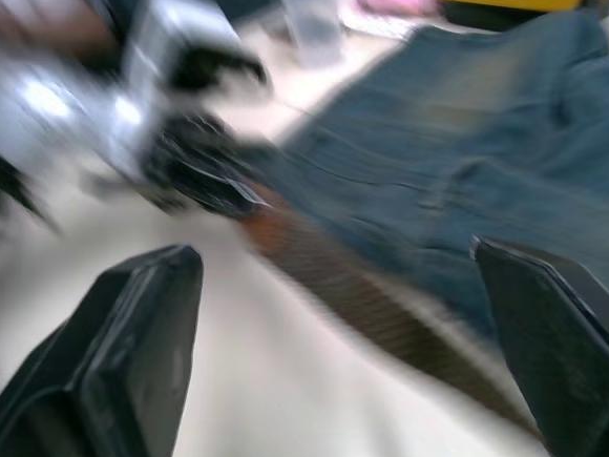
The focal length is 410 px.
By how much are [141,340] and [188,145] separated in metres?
0.198

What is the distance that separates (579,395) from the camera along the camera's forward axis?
0.062 m

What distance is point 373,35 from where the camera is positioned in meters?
0.536

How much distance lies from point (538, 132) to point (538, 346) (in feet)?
1.037

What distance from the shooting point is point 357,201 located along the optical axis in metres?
0.312

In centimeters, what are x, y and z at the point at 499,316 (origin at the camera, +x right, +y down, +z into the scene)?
(4.3, 1.9, 8.9)

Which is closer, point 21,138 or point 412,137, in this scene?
point 21,138

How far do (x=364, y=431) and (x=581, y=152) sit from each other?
10.24 inches

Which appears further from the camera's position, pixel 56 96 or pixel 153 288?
pixel 56 96

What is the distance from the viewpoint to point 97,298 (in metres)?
0.066

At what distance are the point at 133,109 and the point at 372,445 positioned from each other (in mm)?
220

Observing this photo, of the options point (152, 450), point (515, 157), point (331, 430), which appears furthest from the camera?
point (515, 157)

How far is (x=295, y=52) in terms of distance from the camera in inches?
21.36

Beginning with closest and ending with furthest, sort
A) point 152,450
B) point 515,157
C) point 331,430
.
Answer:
point 152,450 → point 331,430 → point 515,157

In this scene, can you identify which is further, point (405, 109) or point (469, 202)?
point (405, 109)

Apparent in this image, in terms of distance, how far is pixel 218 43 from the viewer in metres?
0.214

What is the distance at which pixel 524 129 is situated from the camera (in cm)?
33.6

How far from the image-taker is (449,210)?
0.908ft

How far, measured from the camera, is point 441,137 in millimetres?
350

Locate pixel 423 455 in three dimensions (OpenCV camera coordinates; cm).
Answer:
(5.8, 11.0, 19.5)

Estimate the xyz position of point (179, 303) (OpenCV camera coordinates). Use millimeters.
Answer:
(-24, 14, 80)

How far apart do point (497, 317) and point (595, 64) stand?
1.346 ft
